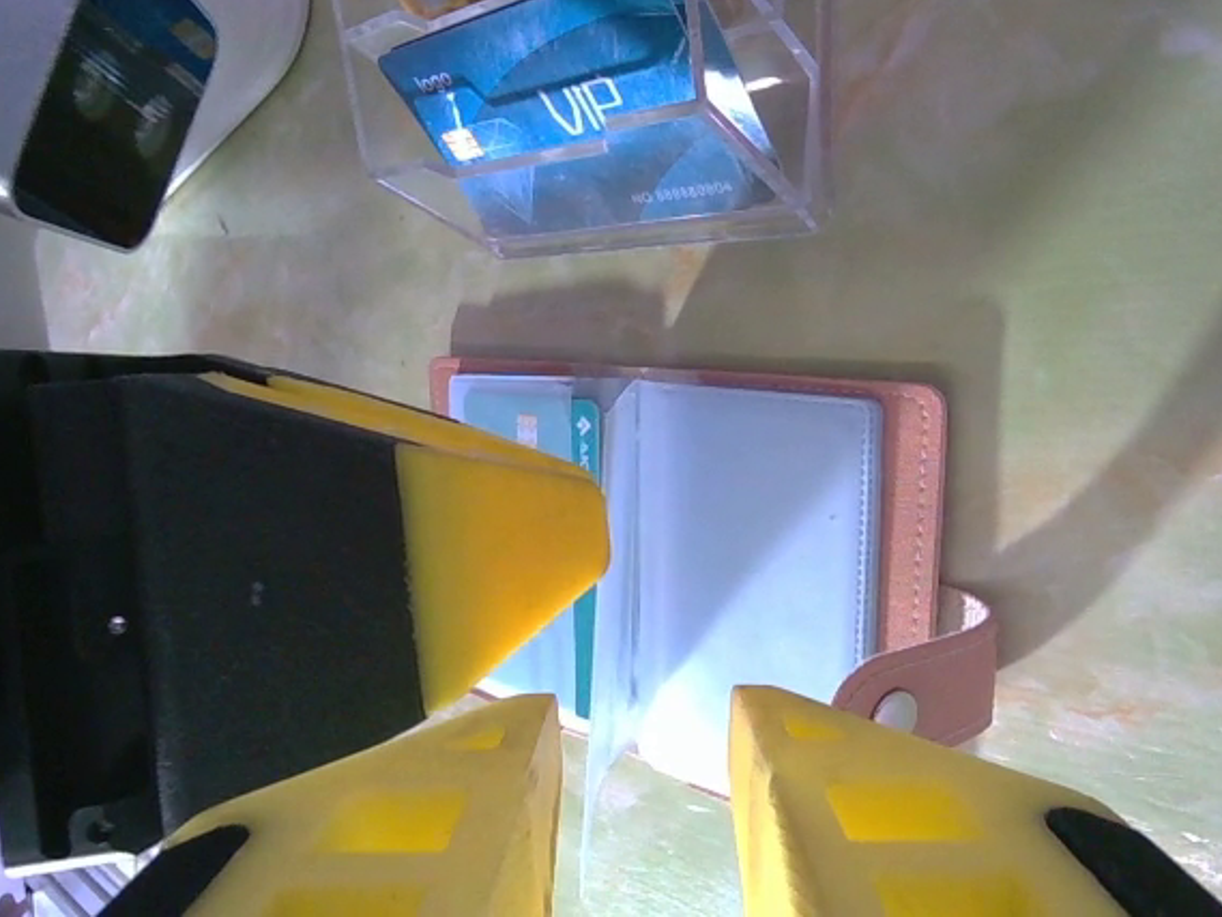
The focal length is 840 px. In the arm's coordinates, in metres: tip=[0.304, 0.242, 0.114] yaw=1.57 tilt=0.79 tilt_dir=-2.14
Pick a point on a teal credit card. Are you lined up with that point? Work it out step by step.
Teal credit card: at (585, 628)
Spot straight below the gripper: (961, 562)
Error right in the picture ≈ -0.093 m
Error up in the picture ≈ -0.027 m
Picture right, in the arm's axes = (cos(yaw), sin(yaw)) = (cos(1.57), sin(1.57)) = (0.001, 1.000)
Picture up, in the arm's axes = (-sin(yaw), cos(yaw)) = (-1.000, 0.001)
Move = error right · picture right + error up · picture up = -0.093 · (0.001, 1.000) + (-0.027) · (-1.000, 0.001) = (0.027, -0.093) m
New position = tip + move = (0.304, 0.242) + (0.027, -0.093) = (0.331, 0.149) m
Distance to move = √(0.027² + (-0.093)²) = 0.097 m
Lined up (within 0.02 m)? 0.097 ≥ 0.02, so no
